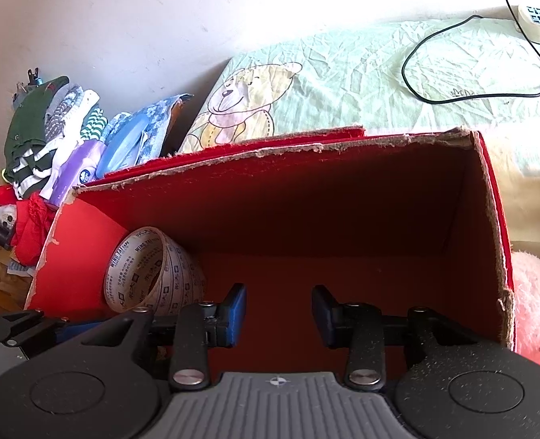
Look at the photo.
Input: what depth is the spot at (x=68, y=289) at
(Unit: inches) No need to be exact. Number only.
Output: 8
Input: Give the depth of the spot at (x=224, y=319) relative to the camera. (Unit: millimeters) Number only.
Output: 95
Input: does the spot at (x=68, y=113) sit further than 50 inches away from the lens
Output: No.
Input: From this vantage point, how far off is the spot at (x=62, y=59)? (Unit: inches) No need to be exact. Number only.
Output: 22
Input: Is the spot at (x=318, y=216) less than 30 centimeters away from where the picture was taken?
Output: Yes.
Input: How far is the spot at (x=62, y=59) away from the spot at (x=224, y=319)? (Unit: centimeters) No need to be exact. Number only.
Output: 83
